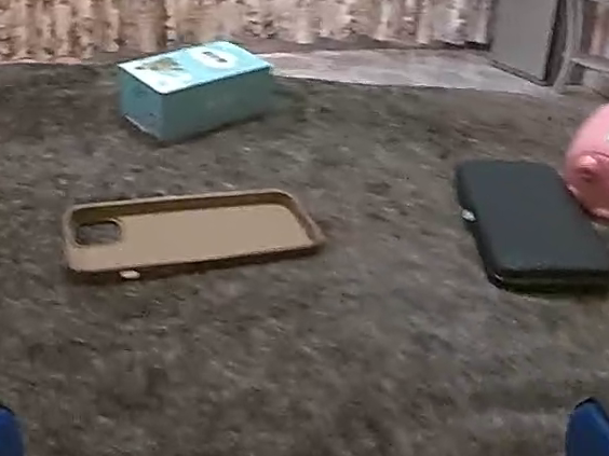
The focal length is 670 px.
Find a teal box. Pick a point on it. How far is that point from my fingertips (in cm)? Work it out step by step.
Where the fingertips would meet: at (294, 392), depth: about 12.9 cm
Teal box: at (189, 91), depth: about 51.9 cm
Ahead = object depth - fingertip depth = 51.9 - 12.9 = 39.0 cm
Right of the fingertips: about -8.0 cm
Down from the fingertips: about -13.0 cm
Straight-line distance = sqrt(ahead^2 + right^2 + down^2) = sqrt(39.0^2 + (-8.0)^2 + (-13.0)^2) = 41.9 cm
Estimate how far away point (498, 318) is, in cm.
35.3
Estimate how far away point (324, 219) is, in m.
0.442
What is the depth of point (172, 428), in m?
0.265
